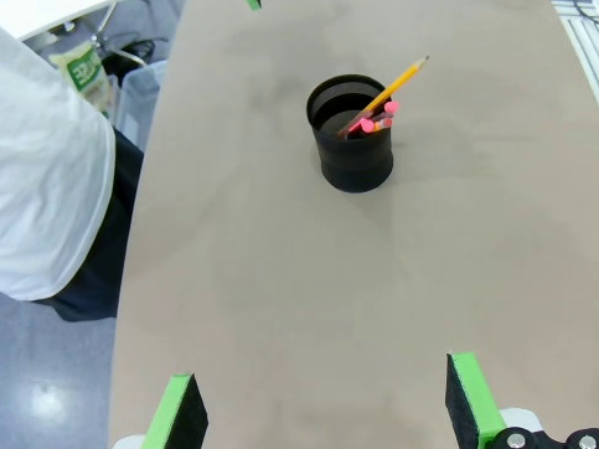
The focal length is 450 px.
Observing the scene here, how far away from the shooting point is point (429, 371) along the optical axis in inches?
15.77

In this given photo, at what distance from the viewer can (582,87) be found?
1.622 feet

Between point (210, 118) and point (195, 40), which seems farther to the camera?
point (195, 40)

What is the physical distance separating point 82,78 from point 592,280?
1.88 metres

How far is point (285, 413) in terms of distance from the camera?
0.41 metres

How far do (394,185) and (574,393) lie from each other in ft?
0.96

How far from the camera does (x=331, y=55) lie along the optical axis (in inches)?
23.11

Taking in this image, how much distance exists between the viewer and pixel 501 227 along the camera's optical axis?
1.455 feet

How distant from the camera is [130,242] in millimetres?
527

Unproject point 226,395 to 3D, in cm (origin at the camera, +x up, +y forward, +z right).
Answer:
(-17.2, 43.0, -7.5)

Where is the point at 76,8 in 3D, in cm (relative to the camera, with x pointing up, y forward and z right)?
(47.2, 81.5, -48.4)

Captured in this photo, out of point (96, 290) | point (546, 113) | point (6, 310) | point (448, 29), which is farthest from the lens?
point (6, 310)

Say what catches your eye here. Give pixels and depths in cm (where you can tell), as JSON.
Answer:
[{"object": "yellow pen", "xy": [398, 81]}, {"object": "pen holder", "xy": [355, 165], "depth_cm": 44.6}]

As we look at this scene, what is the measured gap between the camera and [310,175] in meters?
0.51

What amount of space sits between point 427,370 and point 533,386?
108 mm

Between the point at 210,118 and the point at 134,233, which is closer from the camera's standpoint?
the point at 134,233

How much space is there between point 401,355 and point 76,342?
1.54 m

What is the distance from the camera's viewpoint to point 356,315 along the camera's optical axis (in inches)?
17.24
